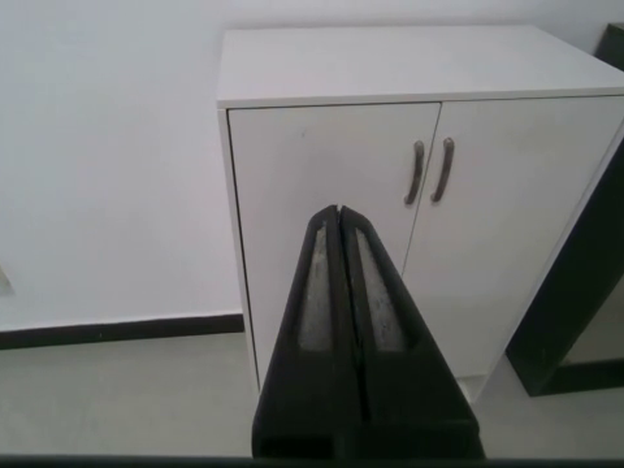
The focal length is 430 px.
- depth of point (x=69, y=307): 39.2 in
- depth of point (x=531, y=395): 40.2 in
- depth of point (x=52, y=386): 39.2 in
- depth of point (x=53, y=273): 36.3 in
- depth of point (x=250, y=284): 24.0 in
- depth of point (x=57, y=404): 38.0 in
